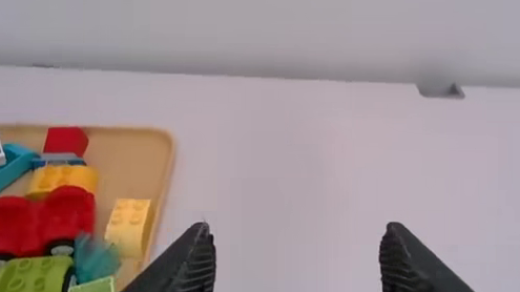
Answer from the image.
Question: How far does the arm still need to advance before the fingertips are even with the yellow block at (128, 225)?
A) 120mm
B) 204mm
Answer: B) 204mm

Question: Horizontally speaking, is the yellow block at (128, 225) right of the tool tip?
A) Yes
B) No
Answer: B) No

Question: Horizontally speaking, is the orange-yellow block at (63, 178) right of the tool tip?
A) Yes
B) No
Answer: B) No

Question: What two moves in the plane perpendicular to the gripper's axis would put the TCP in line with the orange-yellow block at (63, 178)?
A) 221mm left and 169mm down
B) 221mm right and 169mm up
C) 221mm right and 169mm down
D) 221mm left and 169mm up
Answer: A) 221mm left and 169mm down

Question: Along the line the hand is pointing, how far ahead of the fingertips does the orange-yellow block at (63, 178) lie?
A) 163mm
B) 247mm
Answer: B) 247mm

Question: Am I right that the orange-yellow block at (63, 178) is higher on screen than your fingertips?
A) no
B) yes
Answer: B) yes

